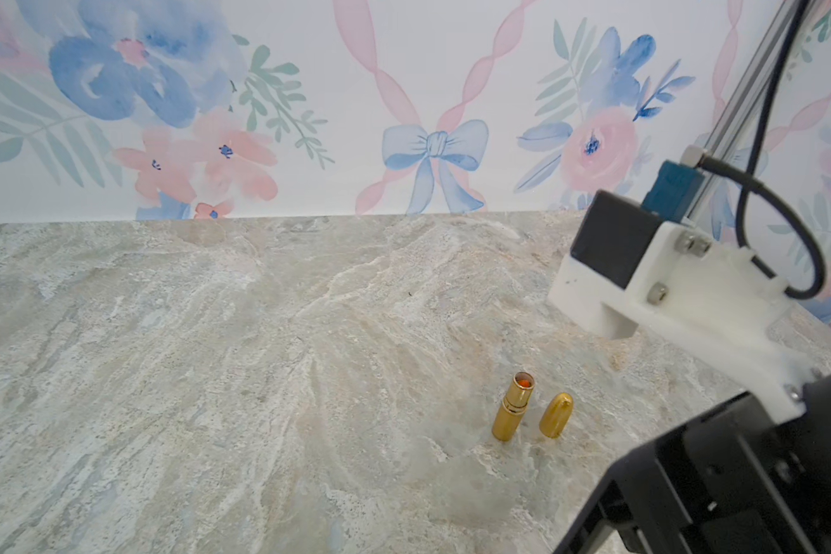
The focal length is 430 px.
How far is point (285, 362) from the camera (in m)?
0.35
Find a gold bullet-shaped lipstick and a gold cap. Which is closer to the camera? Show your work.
Gold bullet-shaped lipstick: at (515, 402), depth ≈ 31.6 cm
Gold cap: at (553, 423), depth ≈ 34.9 cm
Depths: 31.6 < 34.9
Closer to the camera: gold bullet-shaped lipstick
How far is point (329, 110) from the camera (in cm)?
46.9
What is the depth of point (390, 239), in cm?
50.6
